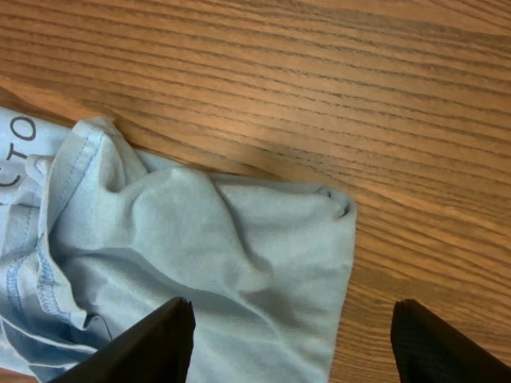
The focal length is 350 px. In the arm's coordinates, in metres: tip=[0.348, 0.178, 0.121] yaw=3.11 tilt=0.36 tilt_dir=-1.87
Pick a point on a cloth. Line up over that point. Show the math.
Cloth: pixel (101, 230)
Spot straight below the gripper: (275, 238)
Gap right in the picture ≈ -0.089 m
Gap up in the picture ≈ 0.006 m
Picture right, in the arm's axes = (cos(yaw), sin(yaw)) = (cos(3.11), sin(3.11)) = (-1.000, 0.032)
Picture up, in the arm's axes = (-sin(yaw), cos(yaw)) = (-0.032, -1.000)
Move = gap right × picture right + gap up × picture up = -0.089 × (-1.000, 0.032) + 0.006 × (-0.032, -1.000) = (0.089, -0.009) m
Target = tip + move = (0.348, 0.178) + (0.089, -0.009) = (0.437, 0.169) m
Distance to move = √(0.089² + (-0.009)²) = 0.089 m
Lined up already (within 0.02 m)? 0.089 ≥ 0.02, so no
